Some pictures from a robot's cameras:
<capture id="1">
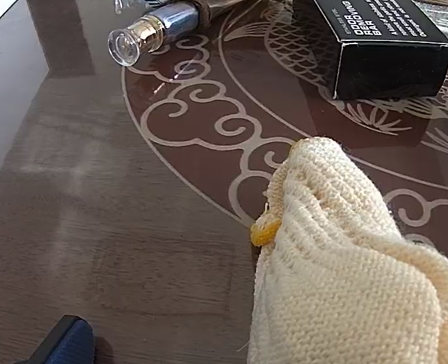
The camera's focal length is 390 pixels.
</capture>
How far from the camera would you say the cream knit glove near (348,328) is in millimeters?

Roughly 58 millimeters from the viewpoint.

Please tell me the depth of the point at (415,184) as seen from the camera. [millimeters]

The depth is 145 millimeters.

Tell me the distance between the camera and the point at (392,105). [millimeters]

Roughly 176 millimeters.

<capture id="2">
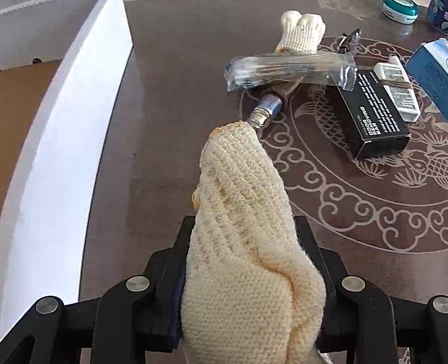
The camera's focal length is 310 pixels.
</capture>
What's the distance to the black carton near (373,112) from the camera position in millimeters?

The depth is 282 millimeters.

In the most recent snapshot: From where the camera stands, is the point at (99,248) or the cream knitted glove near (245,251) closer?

Should be the cream knitted glove near (245,251).

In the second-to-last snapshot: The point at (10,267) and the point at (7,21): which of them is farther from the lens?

The point at (7,21), it's more distant.

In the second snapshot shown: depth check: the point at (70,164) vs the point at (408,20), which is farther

the point at (408,20)

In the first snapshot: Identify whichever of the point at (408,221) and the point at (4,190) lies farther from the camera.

That's the point at (4,190).

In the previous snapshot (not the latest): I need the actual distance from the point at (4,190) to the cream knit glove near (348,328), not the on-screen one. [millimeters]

Just about 158 millimeters.

